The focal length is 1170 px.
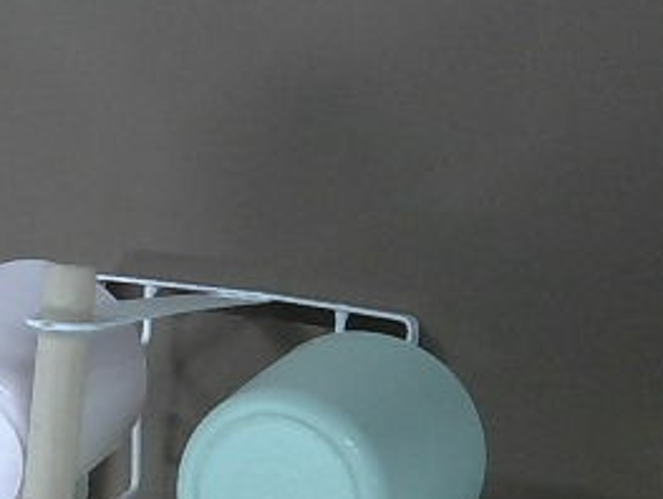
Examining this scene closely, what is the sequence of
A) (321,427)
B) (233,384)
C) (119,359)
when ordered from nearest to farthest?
(321,427)
(119,359)
(233,384)

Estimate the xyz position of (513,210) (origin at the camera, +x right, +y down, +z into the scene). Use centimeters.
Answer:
(6.5, -1.3, 44.0)

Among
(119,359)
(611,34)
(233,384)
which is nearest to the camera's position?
(119,359)

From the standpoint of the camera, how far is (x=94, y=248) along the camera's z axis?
47.8cm

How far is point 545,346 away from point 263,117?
0.138 metres

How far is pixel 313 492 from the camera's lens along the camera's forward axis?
28.7 cm

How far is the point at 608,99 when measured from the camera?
434mm

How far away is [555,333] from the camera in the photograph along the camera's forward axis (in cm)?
43.6

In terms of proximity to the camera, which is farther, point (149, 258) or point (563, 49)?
point (149, 258)

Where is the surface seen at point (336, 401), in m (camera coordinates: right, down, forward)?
(0.001, 0.038, 0.296)

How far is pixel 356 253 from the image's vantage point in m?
0.453

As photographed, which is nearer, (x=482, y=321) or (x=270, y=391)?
(x=270, y=391)

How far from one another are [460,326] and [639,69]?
10.7 cm

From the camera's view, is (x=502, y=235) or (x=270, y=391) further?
(x=502, y=235)

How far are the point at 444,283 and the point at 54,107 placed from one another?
176 mm

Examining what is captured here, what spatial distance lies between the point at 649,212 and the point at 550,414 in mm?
78

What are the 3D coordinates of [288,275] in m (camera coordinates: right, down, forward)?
(-0.017, 0.010, 0.459)

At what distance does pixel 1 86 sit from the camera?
19.30 inches

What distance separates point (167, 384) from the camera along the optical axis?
1.542 ft

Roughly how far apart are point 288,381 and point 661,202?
182mm

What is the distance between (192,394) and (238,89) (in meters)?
0.122

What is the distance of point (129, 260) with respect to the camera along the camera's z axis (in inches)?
18.68

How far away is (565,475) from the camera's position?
433mm
